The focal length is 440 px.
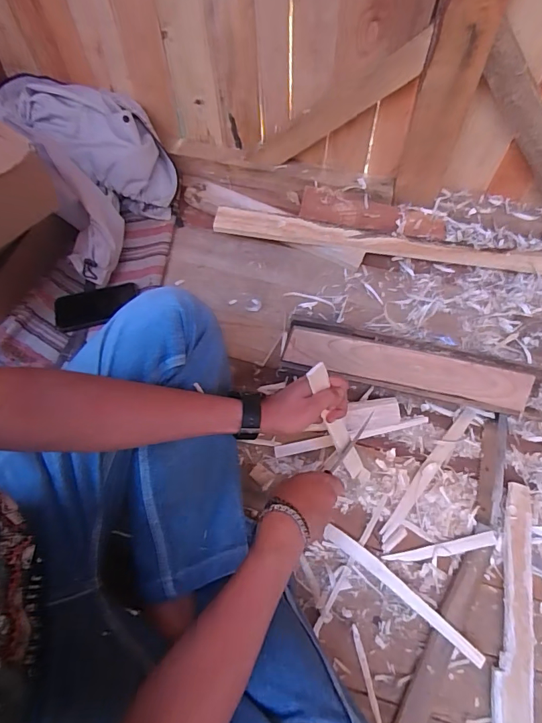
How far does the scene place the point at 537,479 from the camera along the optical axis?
2.185ft

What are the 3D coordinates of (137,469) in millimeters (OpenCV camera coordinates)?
(-160, 129, 520)

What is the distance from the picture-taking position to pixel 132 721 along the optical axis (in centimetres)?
34.6

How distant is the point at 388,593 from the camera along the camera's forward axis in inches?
23.90

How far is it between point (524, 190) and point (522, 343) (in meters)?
0.319

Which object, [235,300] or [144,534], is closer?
[144,534]

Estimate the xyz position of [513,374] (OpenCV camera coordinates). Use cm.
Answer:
(37.9, 2.0, 68.1)

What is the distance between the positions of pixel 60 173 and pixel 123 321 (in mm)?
450

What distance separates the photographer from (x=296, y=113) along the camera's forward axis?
2.697ft

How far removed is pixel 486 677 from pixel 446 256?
0.654m

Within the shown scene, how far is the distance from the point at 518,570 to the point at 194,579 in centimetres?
44.6

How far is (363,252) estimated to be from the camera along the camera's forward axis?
81.5 cm

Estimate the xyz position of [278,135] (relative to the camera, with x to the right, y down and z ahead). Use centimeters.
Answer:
(1.5, -44.9, 86.6)

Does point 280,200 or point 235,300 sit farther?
point 280,200

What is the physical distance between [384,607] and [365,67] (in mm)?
834

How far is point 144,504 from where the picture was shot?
1.698 feet

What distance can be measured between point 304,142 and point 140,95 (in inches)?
14.45

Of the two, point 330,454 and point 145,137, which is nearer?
point 330,454

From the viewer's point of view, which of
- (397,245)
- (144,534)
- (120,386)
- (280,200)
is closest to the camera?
(120,386)

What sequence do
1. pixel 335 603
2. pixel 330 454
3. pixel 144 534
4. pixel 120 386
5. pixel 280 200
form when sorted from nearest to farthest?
1. pixel 120 386
2. pixel 144 534
3. pixel 335 603
4. pixel 330 454
5. pixel 280 200

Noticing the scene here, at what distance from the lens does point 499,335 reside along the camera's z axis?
771 millimetres

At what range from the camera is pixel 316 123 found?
0.814 metres

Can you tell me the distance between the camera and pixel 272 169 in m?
0.914
